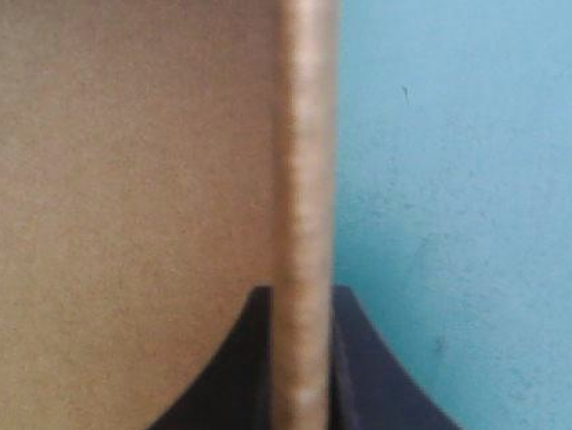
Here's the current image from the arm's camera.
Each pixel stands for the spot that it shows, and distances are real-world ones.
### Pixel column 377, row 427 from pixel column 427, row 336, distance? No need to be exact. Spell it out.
Twenty-nine centimetres

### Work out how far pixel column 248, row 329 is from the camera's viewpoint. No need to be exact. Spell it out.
Ten centimetres

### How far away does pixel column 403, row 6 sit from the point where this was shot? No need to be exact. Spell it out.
Forty centimetres

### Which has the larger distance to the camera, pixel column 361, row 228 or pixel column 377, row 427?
Pixel column 361, row 228

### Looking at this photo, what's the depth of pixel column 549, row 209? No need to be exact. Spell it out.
Thirty-six centimetres

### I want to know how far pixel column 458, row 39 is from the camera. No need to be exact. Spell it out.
Thirty-nine centimetres

